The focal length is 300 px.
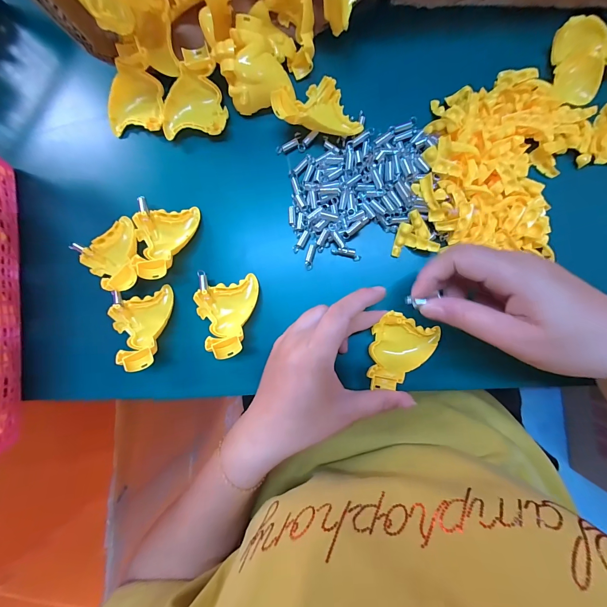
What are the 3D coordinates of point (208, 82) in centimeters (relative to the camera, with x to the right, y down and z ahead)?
(-8.6, -20.2, 27.8)

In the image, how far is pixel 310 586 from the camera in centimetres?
16.9

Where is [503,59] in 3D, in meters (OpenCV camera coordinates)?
(0.186, -0.228, 0.283)

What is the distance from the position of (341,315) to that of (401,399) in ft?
0.288

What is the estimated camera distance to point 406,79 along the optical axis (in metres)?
0.313

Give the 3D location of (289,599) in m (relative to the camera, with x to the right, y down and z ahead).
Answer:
(-0.008, 0.162, 0.166)

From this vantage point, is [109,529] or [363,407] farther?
[109,529]

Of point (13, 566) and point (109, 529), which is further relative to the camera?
point (13, 566)

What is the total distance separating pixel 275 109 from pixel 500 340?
24.6 centimetres

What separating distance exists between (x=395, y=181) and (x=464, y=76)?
151 mm

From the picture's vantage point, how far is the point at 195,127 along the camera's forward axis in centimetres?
27.9

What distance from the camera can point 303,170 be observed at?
0.281 m

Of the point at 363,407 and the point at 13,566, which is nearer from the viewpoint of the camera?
the point at 363,407

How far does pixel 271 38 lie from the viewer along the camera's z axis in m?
0.260

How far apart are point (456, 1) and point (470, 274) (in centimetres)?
26.4

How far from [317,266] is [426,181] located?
0.117m

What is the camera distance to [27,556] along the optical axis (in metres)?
0.638

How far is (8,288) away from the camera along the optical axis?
27.9 centimetres

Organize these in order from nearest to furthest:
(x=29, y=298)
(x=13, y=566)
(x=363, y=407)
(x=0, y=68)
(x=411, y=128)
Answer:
1. (x=363, y=407)
2. (x=411, y=128)
3. (x=29, y=298)
4. (x=0, y=68)
5. (x=13, y=566)

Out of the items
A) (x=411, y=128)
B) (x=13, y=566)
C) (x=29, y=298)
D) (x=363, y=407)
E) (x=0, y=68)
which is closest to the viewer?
(x=363, y=407)

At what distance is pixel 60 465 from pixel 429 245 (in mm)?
923

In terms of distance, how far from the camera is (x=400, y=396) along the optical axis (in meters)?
0.246

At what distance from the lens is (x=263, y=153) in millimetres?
289
